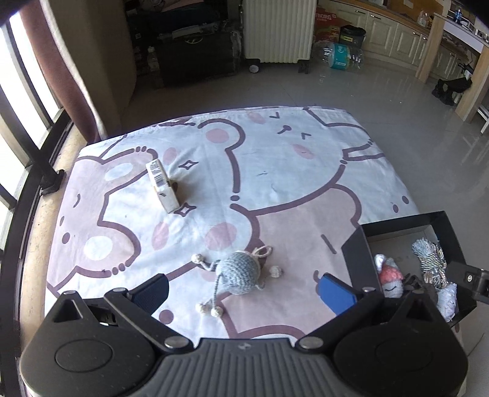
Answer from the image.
A curtain drawn sideways across the camera's view hides the grey crocheted mouse toy at (241, 272) sooner than the pink crocheted doll at (390, 279). Was it drawn from the left or right?
A) right
B) left
-> B) left
If you guide a person sharing the camera's view toward the black box at (356, 253) by clock directions, with 12 straight ahead, is it closer to 9 o'clock or 3 o'clock?
A) 9 o'clock
B) 3 o'clock
-> B) 3 o'clock
If the pink crocheted doll at (390, 279) tows the grey crocheted mouse toy at (241, 272) behind it, which way is the pair heading in the image, left or right?
A) left
B) right
-> B) right
